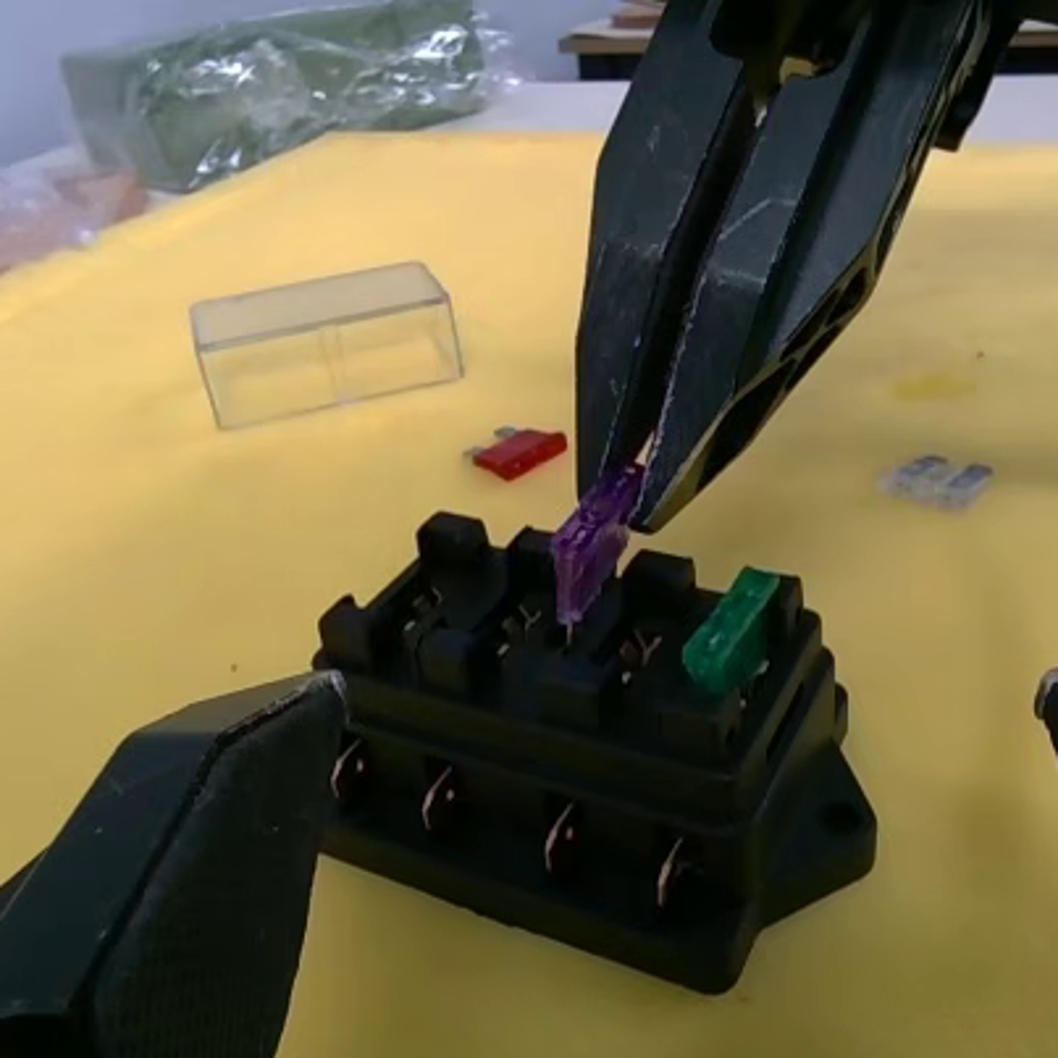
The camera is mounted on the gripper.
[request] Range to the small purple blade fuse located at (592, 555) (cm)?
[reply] 13.3
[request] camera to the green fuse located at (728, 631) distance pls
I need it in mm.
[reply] 124
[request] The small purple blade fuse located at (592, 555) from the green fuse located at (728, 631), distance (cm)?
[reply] 2.1
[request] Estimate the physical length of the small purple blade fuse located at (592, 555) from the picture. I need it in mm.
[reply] 21
